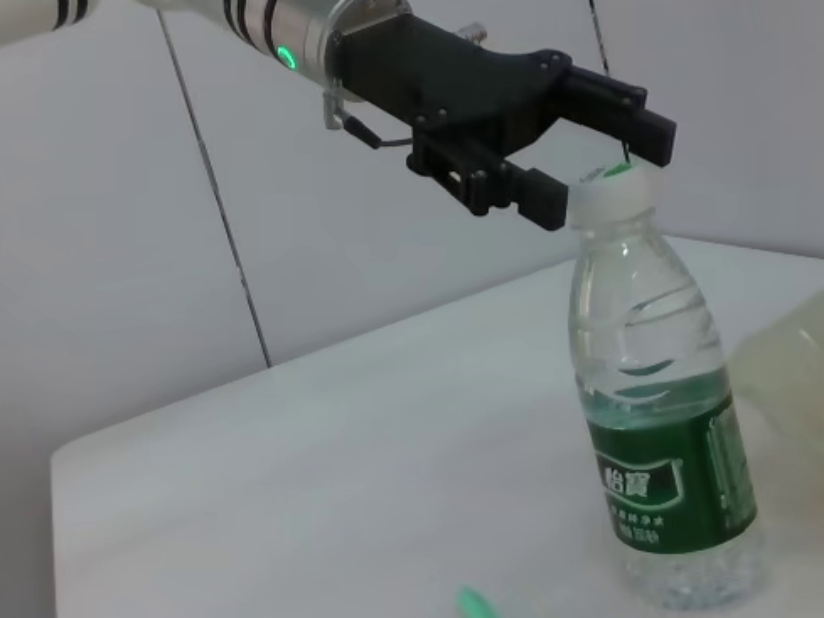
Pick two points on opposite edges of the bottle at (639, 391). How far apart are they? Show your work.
Real size ≈ 5.8 cm
Opposite edges: (582, 404), (727, 373)
Size in pixels = √((727 - 582)² + (404 - 373)²) = 148 px
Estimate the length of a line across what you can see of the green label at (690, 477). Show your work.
Real size ≈ 5.6 cm
Opposite edges: (607, 495), (747, 465)
Size in pixels = √((747 - 607)² + (495 - 465)²) = 143 px
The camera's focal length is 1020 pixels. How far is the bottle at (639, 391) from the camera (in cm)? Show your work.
Depth = focal length · real size / size in pixels = 1020 · 5.8 / 148 = 40.0 cm
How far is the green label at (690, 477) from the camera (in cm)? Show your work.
Depth = focal length · real size / size in pixels = 1020 · 5.6 / 143 = 39.9 cm
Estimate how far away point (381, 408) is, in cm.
75.4
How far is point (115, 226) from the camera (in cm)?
89.6
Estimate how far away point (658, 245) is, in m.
0.41
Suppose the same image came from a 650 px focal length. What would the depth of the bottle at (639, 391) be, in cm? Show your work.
Depth = focal length · real size / size in pixels = 650 · 5.8 / 148 = 25.5 cm
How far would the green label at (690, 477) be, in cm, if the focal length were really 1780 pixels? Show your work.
Depth = focal length · real size / size in pixels = 1780 · 5.6 / 143 = 69.7 cm
